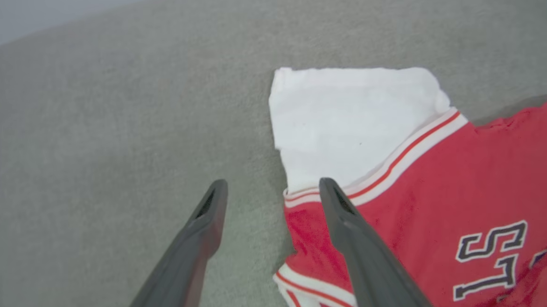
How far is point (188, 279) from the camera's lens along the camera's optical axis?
65 millimetres

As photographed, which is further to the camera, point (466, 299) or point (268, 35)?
point (268, 35)

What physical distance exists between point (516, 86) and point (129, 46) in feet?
1.418

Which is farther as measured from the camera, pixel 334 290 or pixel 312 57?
pixel 312 57

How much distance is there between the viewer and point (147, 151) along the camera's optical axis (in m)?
0.224

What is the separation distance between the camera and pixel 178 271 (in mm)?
66

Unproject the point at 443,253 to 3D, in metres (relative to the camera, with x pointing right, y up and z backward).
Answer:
(0.152, -0.089, -0.200)

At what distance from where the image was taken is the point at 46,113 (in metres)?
0.244

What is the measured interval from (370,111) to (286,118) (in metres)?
0.083

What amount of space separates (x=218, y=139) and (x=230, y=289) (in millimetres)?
134

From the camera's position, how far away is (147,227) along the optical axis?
208 millimetres

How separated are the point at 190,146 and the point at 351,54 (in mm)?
194

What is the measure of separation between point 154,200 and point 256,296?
0.124m

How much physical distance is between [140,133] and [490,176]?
1.133 feet

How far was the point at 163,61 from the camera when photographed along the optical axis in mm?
247

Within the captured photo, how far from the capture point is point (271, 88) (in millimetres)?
235

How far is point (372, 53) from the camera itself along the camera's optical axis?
0.246 meters

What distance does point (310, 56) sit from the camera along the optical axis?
0.806ft

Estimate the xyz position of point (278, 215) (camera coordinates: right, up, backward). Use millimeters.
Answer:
(4, -55, -206)

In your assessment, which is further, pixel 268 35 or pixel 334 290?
pixel 268 35

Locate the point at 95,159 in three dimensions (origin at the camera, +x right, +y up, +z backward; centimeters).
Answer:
(-17.6, -0.6, -22.6)
